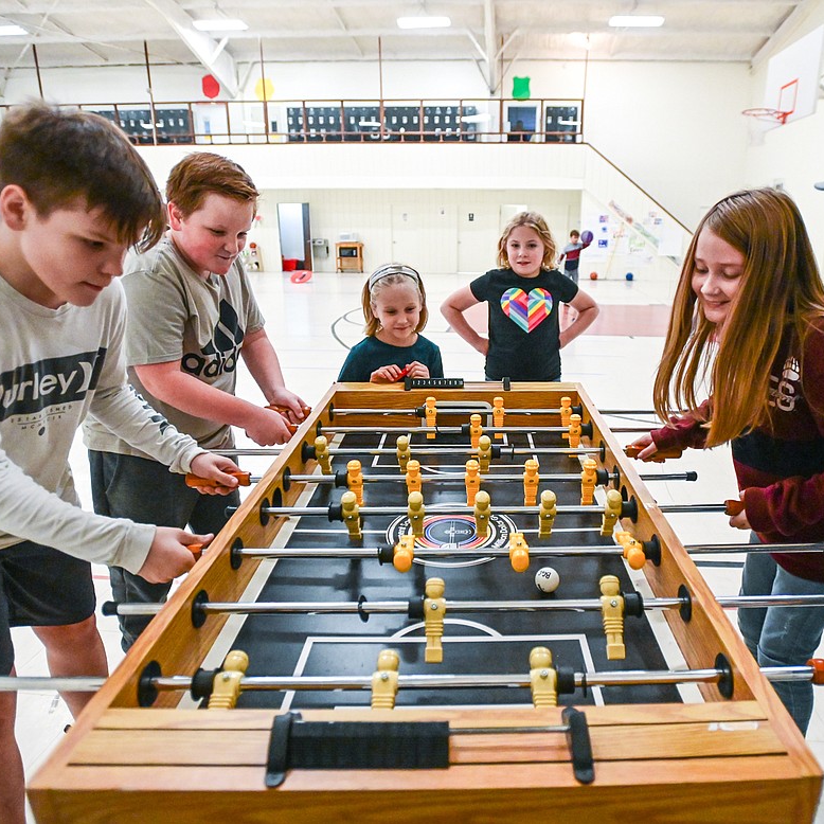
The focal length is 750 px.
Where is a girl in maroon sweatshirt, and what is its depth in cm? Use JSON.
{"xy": [784, 415], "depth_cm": 128.7}
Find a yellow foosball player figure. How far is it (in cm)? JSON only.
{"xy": [433, 620], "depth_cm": 103.0}
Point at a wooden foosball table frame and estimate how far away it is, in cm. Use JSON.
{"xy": [481, 767], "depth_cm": 75.0}
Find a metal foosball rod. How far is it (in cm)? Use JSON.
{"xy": [361, 684], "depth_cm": 91.2}
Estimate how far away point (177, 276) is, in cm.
155.0
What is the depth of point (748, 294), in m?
1.245
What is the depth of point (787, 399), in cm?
126.2
